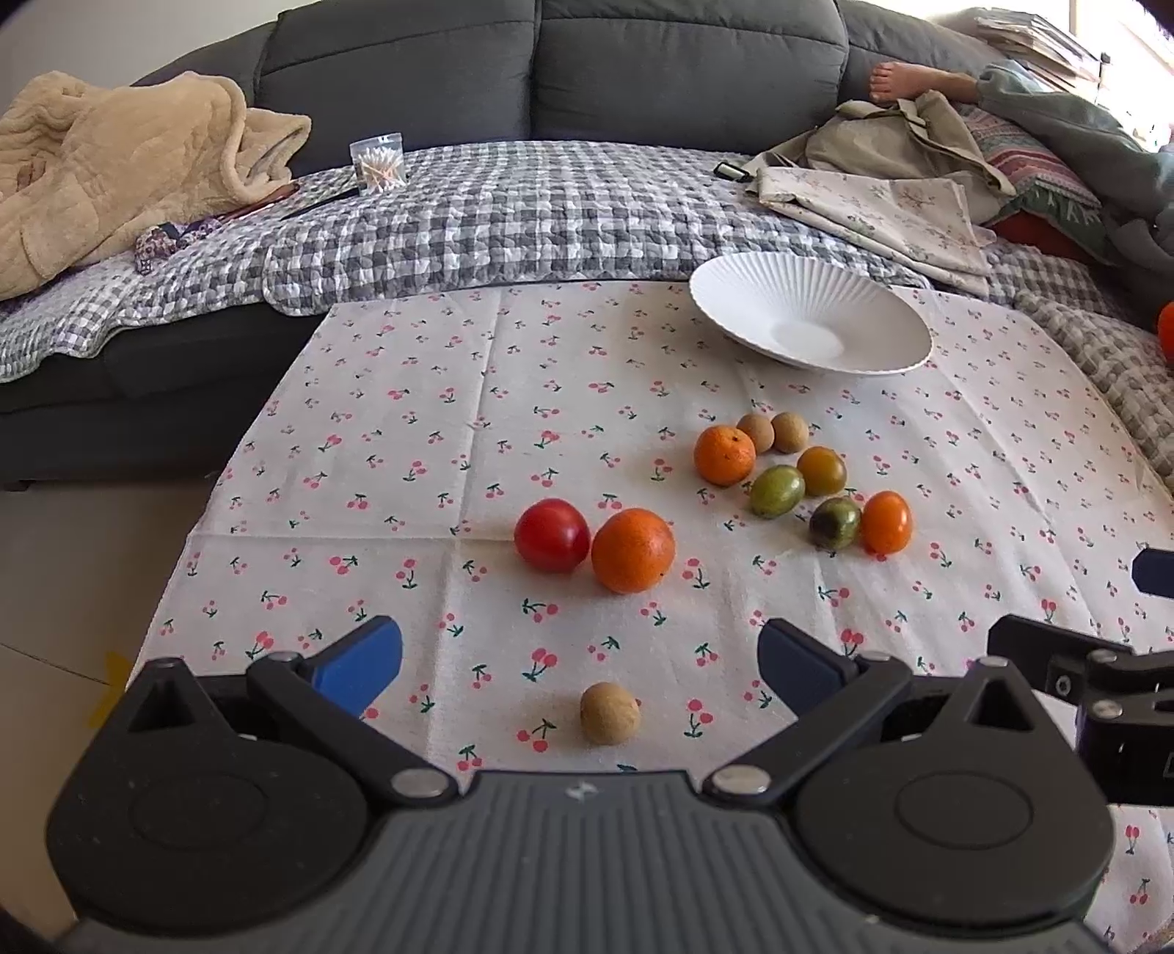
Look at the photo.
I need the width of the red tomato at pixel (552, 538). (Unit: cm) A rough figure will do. about 4cm
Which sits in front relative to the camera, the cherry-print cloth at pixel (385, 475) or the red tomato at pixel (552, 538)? the red tomato
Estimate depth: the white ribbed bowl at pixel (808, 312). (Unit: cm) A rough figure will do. about 47cm
